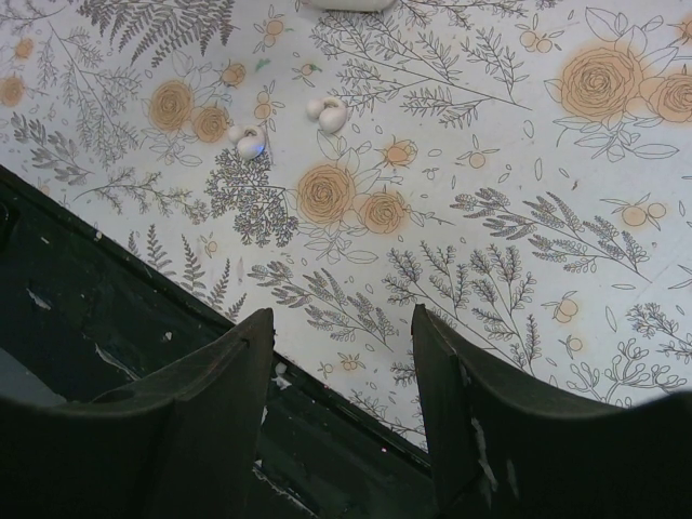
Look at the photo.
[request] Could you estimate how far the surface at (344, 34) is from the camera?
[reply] 28.3cm
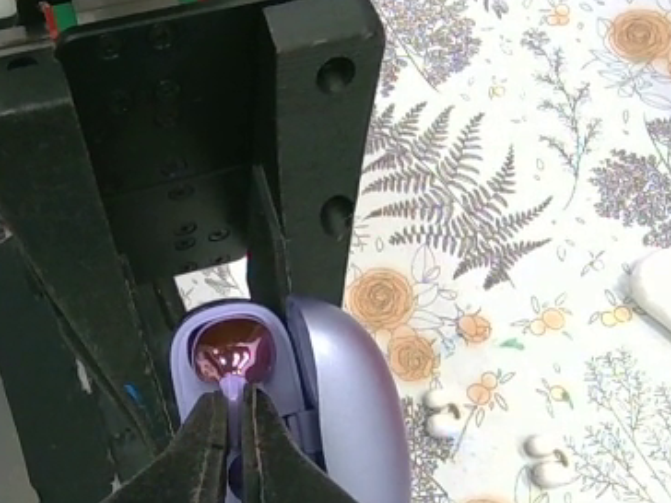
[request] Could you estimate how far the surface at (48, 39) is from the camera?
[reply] 13.2cm
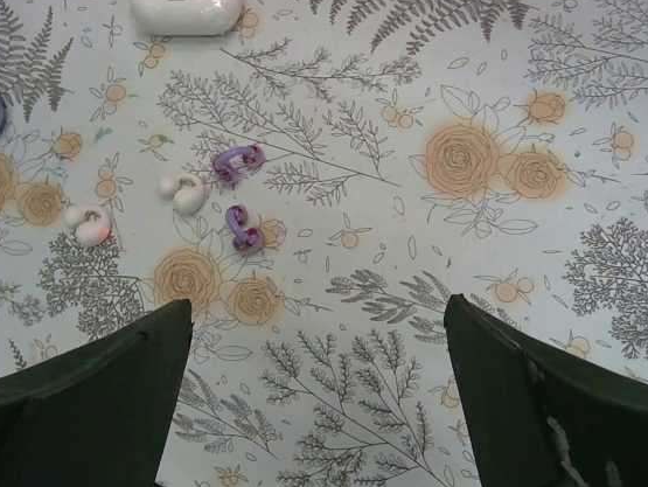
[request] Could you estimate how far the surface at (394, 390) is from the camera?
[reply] 24.6cm
